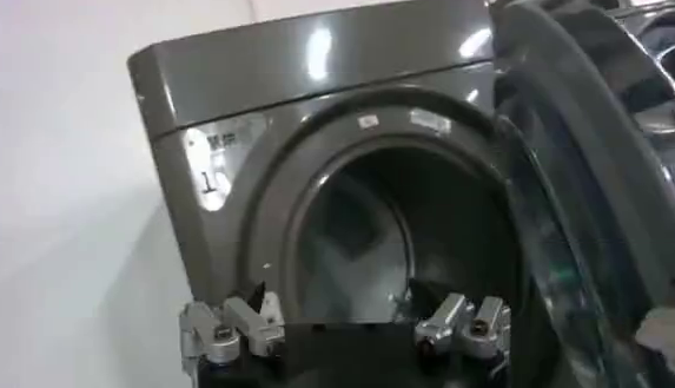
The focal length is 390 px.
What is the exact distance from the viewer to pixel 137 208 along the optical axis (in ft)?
3.877

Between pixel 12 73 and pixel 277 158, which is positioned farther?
pixel 12 73

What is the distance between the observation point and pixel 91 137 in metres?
1.167

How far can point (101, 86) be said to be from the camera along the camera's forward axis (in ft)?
3.940

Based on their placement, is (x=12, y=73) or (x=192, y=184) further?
(x=12, y=73)

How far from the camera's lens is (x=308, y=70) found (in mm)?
597

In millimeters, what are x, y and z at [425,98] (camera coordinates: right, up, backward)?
(149, 162, -665)

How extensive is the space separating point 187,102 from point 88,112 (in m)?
0.870

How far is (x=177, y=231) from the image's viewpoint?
1.824 ft

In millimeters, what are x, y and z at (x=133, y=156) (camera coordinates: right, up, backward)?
(-647, 120, -1201)

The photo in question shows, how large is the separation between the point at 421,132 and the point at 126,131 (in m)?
0.983

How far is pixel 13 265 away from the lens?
1.049m

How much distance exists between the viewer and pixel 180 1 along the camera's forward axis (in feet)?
4.352

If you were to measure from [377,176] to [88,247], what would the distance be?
37.09 inches

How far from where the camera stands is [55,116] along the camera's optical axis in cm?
114.2

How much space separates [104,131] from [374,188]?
3.139 ft

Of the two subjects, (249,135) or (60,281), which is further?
(60,281)

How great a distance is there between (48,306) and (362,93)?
107.9cm

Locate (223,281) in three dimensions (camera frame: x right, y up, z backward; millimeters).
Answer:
(-160, -122, -536)

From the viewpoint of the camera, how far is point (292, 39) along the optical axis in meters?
0.596

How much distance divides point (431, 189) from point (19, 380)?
119.9cm
